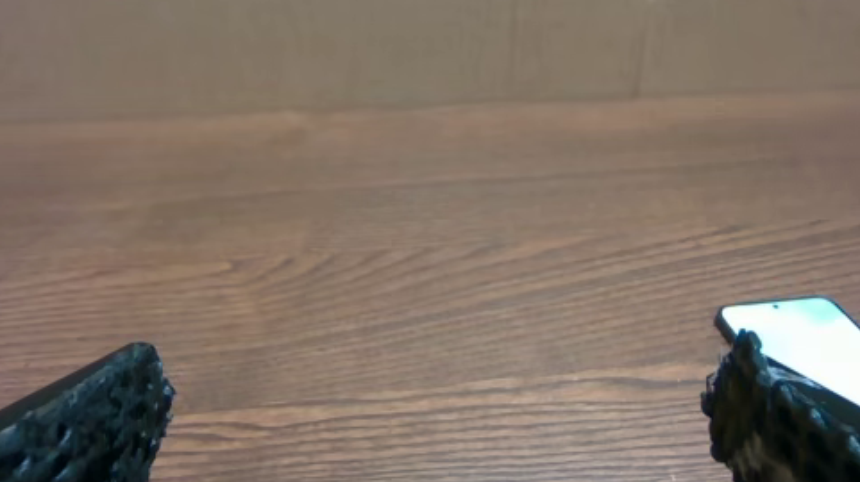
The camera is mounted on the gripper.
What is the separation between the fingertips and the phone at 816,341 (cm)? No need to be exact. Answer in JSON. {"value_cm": 31}
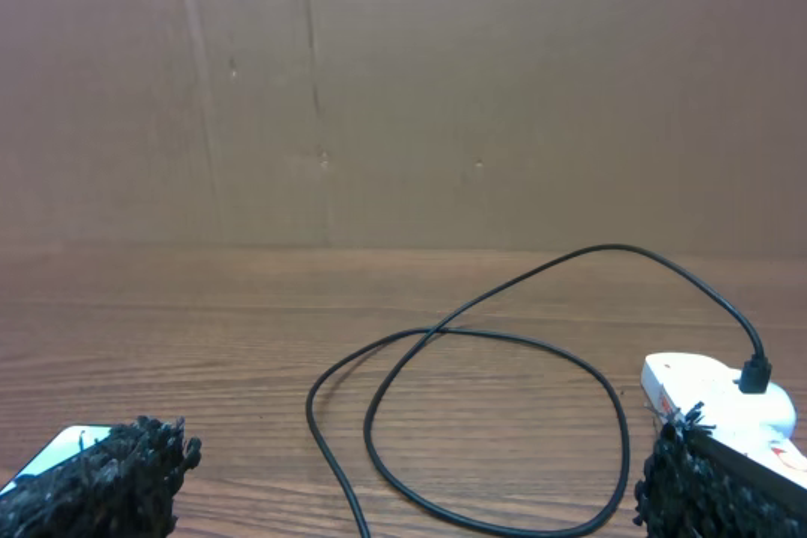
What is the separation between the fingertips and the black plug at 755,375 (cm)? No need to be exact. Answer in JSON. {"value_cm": 28}
